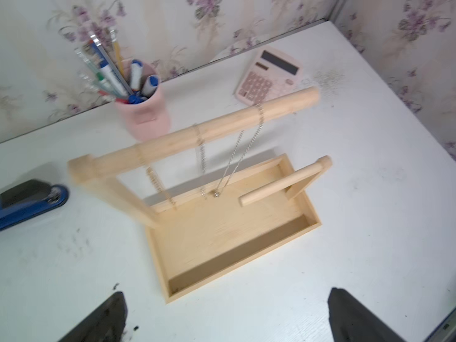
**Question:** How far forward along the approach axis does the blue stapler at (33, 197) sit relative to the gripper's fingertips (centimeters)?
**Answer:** Roughly 23.4 centimeters.

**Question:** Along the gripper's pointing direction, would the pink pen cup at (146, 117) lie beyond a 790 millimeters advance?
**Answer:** No.

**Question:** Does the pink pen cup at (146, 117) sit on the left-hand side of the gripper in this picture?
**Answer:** Yes.

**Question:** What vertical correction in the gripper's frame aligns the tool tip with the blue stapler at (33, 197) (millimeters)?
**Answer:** 87 millimeters down.

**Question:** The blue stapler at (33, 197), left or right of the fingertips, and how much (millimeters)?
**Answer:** 326 millimeters to the left.

